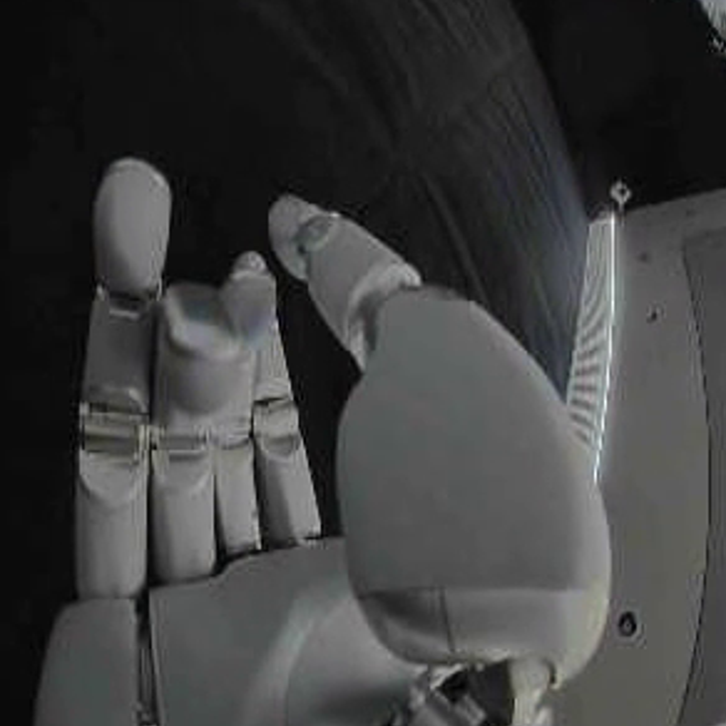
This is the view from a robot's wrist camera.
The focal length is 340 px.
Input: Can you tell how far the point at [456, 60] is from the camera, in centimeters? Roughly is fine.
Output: Roughly 110 centimeters
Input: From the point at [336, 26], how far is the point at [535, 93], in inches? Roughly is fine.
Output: Roughly 66 inches
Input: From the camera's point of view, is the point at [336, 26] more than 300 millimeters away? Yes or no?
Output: Yes
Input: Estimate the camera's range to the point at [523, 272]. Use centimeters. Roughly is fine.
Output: Roughly 143 centimeters
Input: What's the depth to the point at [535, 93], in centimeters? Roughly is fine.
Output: Roughly 172 centimeters
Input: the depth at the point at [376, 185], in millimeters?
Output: Roughly 818 millimeters
